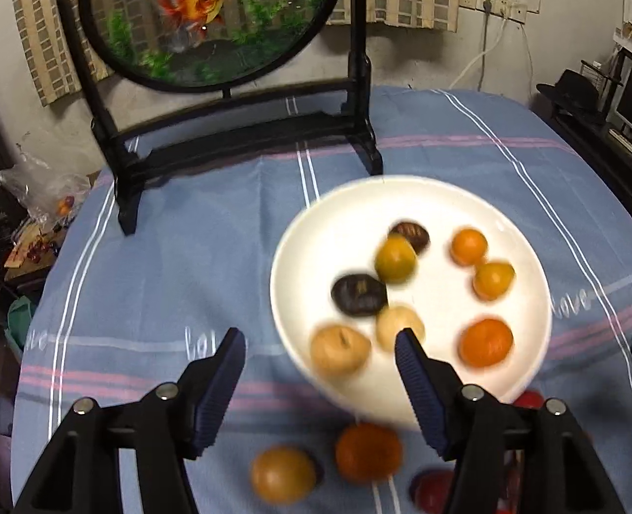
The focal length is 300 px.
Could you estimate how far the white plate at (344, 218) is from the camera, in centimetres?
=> 30.6cm
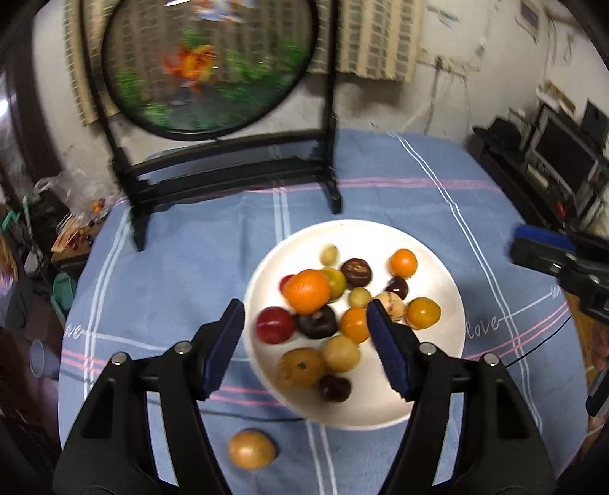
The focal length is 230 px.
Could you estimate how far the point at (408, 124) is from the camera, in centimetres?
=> 94.0cm
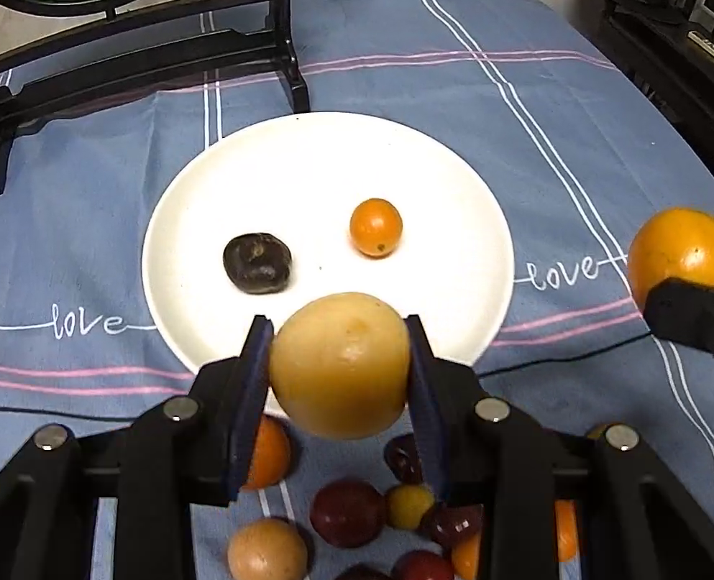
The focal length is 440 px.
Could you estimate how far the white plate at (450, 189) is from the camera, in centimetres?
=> 33.6cm
